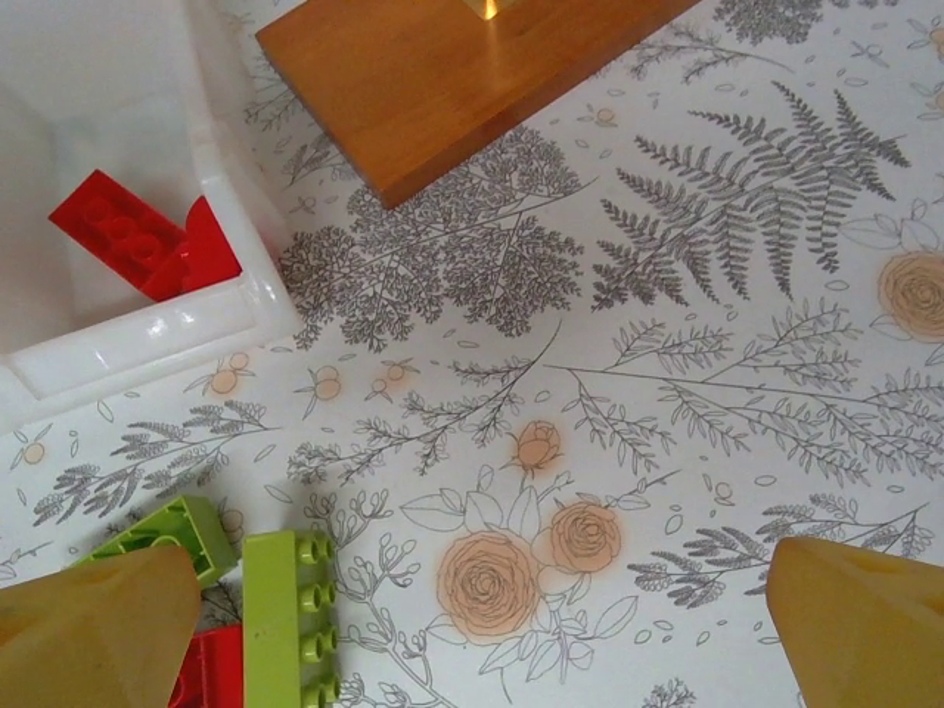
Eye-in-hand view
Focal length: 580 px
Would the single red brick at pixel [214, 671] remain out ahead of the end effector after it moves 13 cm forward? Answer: nope
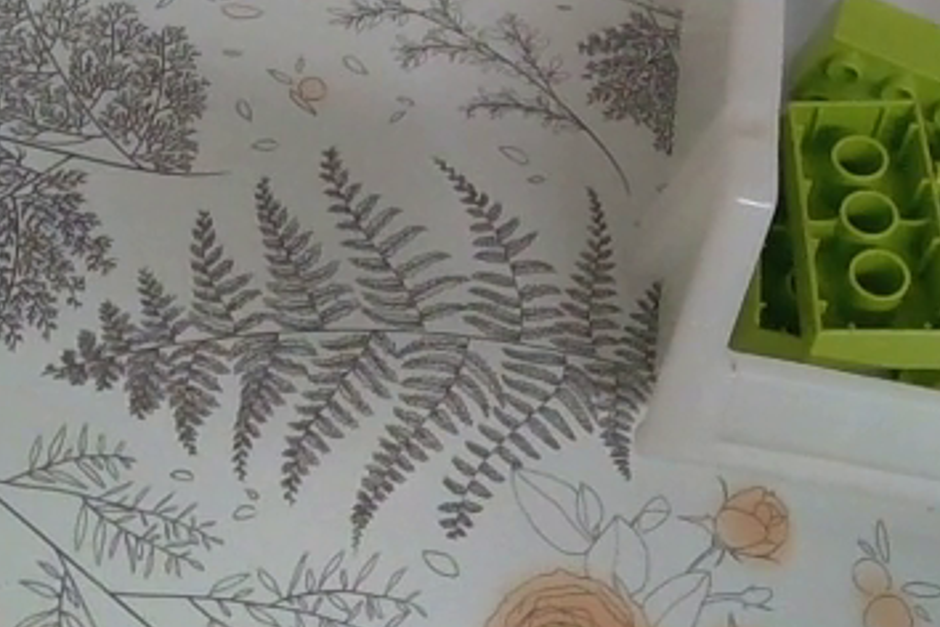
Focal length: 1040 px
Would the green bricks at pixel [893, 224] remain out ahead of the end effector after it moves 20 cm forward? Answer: nope
